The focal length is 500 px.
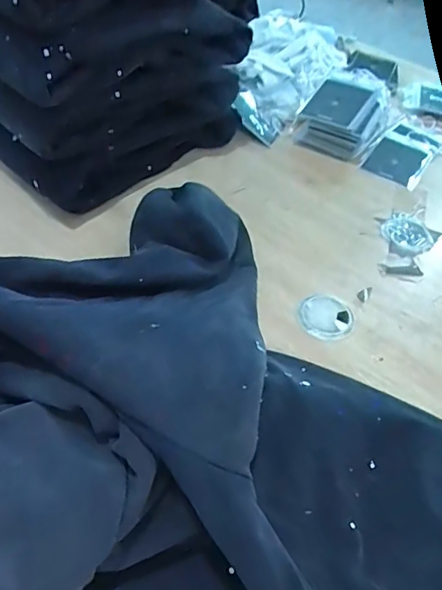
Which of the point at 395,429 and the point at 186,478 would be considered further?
the point at 395,429

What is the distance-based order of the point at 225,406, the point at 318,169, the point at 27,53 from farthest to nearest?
the point at 318,169
the point at 27,53
the point at 225,406

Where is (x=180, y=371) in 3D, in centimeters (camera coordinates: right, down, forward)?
(-3.2, 5.9, 38.3)

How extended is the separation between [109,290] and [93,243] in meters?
0.181

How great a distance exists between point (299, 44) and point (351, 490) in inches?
29.66

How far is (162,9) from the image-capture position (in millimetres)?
556

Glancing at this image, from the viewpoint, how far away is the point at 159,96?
0.628 m

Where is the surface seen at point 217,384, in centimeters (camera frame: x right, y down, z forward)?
(-0.3, 7.0, 38.7)

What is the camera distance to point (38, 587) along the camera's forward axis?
1.042 feet

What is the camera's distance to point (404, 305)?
0.580m

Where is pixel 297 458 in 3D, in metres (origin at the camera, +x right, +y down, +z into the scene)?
(0.059, 0.126, 0.381)

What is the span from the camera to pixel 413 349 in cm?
54.5

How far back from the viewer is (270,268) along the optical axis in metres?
0.592

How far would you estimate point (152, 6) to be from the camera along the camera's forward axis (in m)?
0.551

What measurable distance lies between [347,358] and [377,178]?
33.5 cm

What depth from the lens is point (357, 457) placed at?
0.385 m

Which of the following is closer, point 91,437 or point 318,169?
point 91,437

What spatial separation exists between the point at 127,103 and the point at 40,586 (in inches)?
19.74

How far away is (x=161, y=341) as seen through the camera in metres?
0.407

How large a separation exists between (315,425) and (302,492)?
0.051 metres

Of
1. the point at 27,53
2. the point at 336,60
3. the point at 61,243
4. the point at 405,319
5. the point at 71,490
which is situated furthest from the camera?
the point at 336,60

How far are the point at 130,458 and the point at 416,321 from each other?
369 mm

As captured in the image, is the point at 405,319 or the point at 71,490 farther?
the point at 405,319
